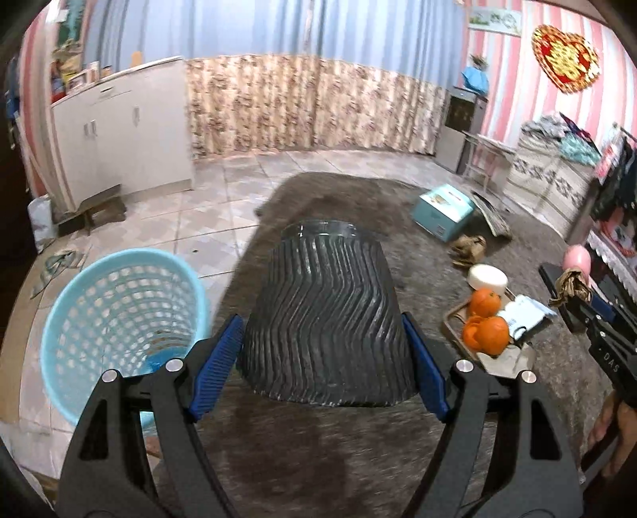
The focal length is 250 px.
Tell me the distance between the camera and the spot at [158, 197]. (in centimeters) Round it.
~140 cm
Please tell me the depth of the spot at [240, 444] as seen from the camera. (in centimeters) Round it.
~14 cm
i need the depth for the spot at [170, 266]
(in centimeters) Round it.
~28 cm
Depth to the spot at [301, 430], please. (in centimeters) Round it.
~15 cm
